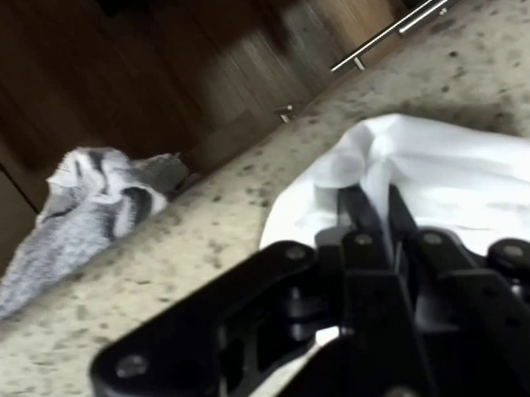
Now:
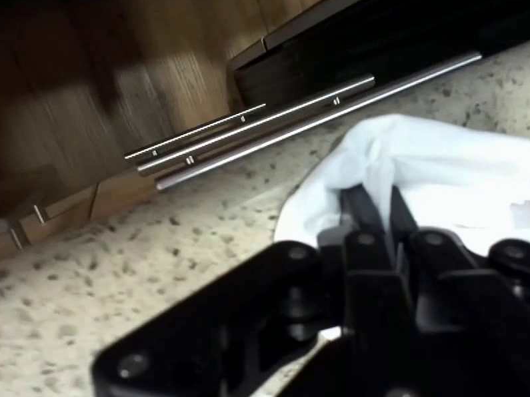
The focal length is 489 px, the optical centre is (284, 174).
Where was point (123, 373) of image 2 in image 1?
on the gripper
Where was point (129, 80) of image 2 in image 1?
[295, 17]
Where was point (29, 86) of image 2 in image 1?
[214, 45]
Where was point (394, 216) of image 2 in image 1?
moved
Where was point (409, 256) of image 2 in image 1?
on the gripper
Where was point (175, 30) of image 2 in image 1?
out of view
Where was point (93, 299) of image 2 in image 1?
[524, 26]
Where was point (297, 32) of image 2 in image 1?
out of view
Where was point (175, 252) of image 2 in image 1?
out of view
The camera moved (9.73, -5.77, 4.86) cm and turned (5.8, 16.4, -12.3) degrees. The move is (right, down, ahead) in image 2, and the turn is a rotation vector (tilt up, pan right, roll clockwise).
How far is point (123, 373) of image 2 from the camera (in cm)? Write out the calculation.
In image 1: it moves with the camera, so can't triangulate
Depth by eye ≈ 8.3 cm
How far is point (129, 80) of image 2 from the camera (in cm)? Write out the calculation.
In image 1: (295, 17)
Lens distortion: small
Corrected for the turn = (295, 17) rotated by (-5.8, -16.4, 12.3) degrees = (183, 58)
Disparity in x = 183 - 129 = 54 px
Pixels from centre = 183 - 284 = -101 px
Depth = (focal length · move right - pixels from centre · move ahead) / disparity = (489 · 9.73 - (-101) · 4.86) / 54 = (4757.97 - (-490.86)) / 54 = 5248.83 / 54 = 97.2 cm
